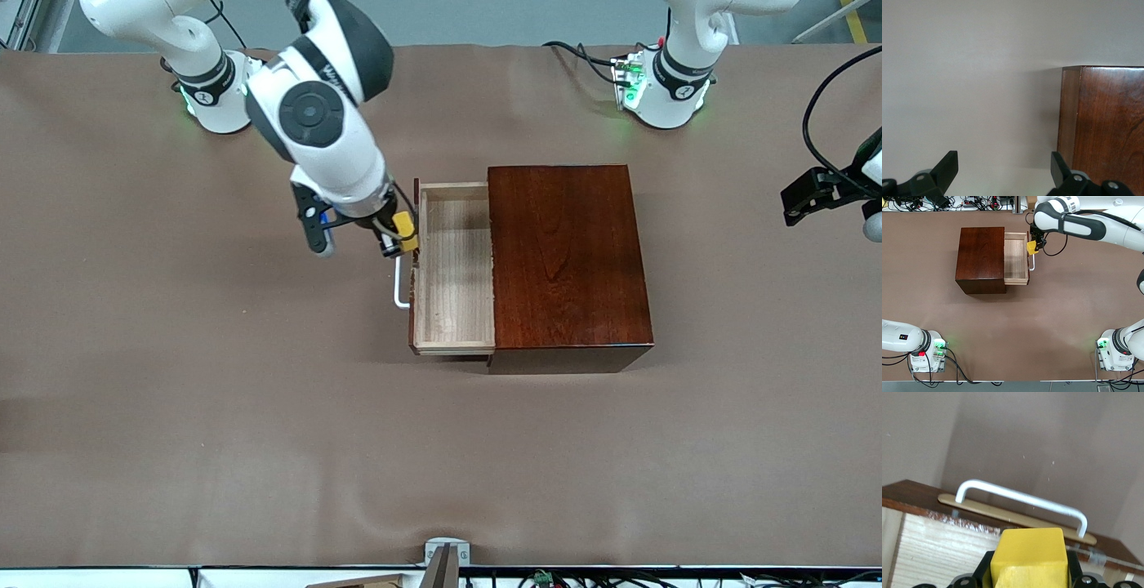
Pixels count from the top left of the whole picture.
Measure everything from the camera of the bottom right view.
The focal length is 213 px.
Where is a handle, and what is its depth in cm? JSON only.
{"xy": [1022, 500], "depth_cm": 26.0}
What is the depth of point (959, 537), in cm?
29.3
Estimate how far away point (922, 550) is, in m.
0.29
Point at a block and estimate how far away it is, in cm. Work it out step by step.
Pixel: (1028, 571)
Opposite edges: (990, 572), (1068, 570)
Size in the image = √((1068 − 990)² + (572 − 570)²) = 78 px
Physical size ≈ 4.9 cm
Depth = focal length × physical size ÷ size in the image = 213 × 4.9 ÷ 78 = 13.4 cm
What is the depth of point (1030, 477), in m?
0.40
